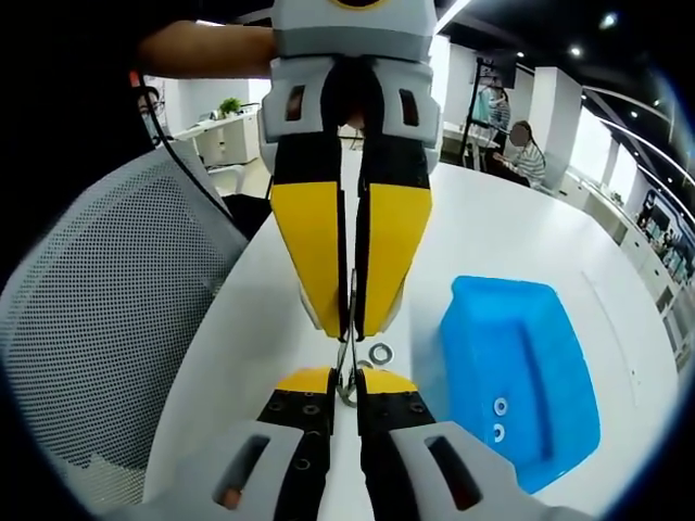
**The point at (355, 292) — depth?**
About 6.8 cm.

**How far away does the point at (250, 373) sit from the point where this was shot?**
It's roughly 15.0 cm from the lens.

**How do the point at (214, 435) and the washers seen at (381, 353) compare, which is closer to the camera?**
That's the point at (214, 435).

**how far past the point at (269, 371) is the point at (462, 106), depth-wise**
Approximately 276.7 cm.

